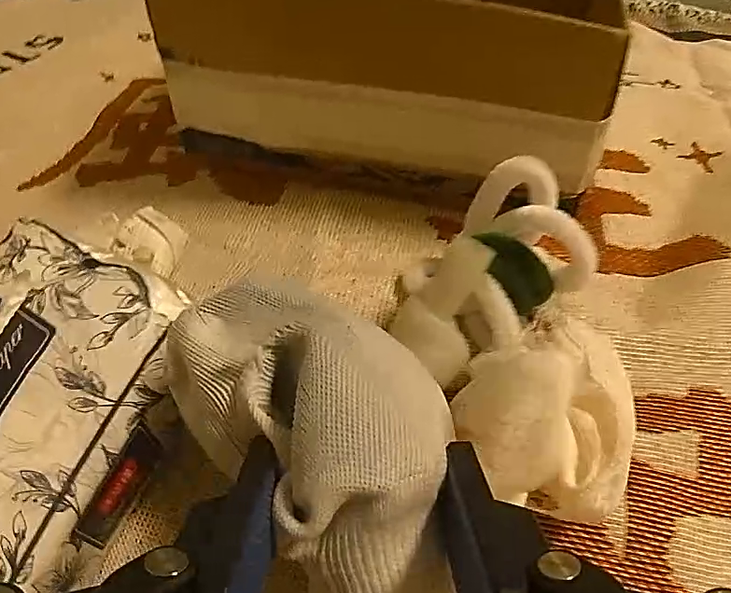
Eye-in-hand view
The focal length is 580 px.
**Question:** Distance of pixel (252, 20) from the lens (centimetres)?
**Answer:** I'd estimate 22.1 centimetres.

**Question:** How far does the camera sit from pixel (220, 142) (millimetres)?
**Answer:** 285 millimetres from the camera.

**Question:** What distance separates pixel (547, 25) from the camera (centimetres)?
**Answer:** It's 19.3 centimetres away.

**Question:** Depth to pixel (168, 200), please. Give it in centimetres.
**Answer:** 28.9 centimetres from the camera.

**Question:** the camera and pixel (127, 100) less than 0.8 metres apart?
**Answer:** yes

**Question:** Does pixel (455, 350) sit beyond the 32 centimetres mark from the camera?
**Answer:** no

